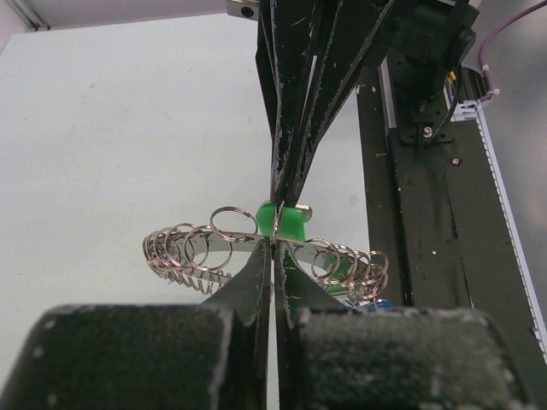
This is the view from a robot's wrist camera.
Along the camera's viewing axis, the green-tagged key at (284, 223) is 17.0 centimetres out.
Given the spot at pixel (299, 172) and the spot at pixel (533, 306), the farther one from the lens is the spot at pixel (533, 306).
The depth of the spot at pixel (449, 40) is 36.8 centimetres.
The depth offset of the spot at pixel (272, 360) relative to the spot at pixel (380, 384) is 5.6 centimetres.
The spot at pixel (392, 318) appears at a camera distance of 3.4 centimetres.
The spot at pixel (118, 259) has a depth from the camera of 43.7 centimetres.
A string stretched from the spot at pixel (272, 360) to the green-tagged key at (284, 223) would measure 9.0 centimetres.
